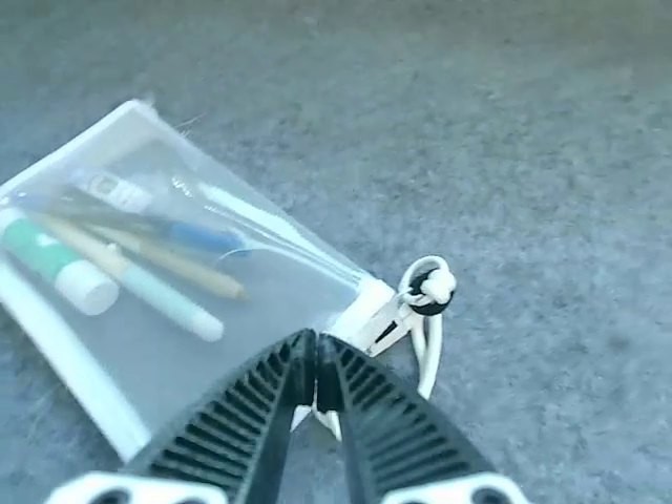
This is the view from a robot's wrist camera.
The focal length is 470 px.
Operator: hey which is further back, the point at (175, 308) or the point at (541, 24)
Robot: point at (541, 24)
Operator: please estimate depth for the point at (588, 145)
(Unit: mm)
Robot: 289
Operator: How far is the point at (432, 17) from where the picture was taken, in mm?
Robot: 352
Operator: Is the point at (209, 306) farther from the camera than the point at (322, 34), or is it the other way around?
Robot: point at (322, 34)
